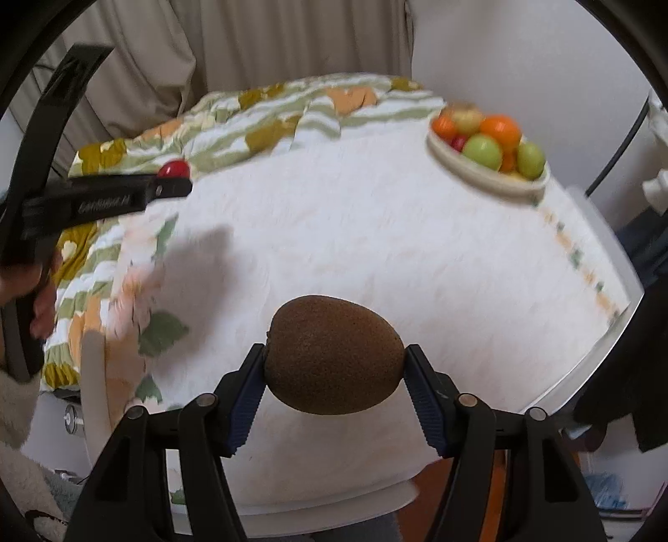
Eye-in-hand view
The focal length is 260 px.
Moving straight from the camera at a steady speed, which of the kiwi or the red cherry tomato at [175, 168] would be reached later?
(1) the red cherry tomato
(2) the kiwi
1
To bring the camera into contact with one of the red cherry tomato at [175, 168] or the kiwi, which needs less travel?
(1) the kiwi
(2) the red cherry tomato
1
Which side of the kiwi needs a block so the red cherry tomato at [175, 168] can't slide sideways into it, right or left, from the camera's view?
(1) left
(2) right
1
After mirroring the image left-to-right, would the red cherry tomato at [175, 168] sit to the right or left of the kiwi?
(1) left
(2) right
2
